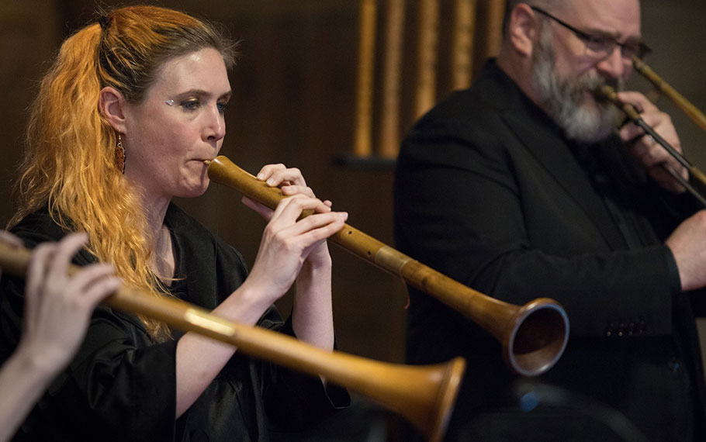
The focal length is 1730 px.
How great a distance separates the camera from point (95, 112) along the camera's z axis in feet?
12.8

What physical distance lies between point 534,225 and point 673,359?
0.55 m

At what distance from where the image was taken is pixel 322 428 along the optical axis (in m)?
4.98

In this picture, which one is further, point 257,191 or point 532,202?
point 532,202

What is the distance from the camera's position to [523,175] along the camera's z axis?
498 centimetres

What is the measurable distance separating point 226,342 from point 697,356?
2.63 meters

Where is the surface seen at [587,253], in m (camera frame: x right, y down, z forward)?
(0.65, 0.09, 4.77)

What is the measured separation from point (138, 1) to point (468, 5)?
2840 millimetres

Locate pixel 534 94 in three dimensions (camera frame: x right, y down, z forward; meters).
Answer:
(0.57, -0.40, 5.47)

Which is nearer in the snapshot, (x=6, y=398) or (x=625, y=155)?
(x=6, y=398)

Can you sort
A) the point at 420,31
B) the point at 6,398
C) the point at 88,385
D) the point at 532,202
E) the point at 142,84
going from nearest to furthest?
the point at 6,398 < the point at 88,385 < the point at 142,84 < the point at 532,202 < the point at 420,31

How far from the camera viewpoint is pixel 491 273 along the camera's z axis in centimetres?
460

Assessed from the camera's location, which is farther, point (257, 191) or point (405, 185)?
point (405, 185)

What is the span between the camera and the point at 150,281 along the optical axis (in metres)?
3.84

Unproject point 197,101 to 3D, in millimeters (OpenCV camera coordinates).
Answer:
(-348, -266, 3867)

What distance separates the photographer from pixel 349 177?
358 inches

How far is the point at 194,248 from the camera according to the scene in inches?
164

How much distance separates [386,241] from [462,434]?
15.2 feet

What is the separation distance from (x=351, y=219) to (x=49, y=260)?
21.2 ft

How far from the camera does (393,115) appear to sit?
25.3ft

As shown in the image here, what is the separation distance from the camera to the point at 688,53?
961 centimetres

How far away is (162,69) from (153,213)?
1.23ft

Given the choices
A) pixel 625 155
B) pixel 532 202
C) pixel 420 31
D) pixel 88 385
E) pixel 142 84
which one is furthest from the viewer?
pixel 420 31
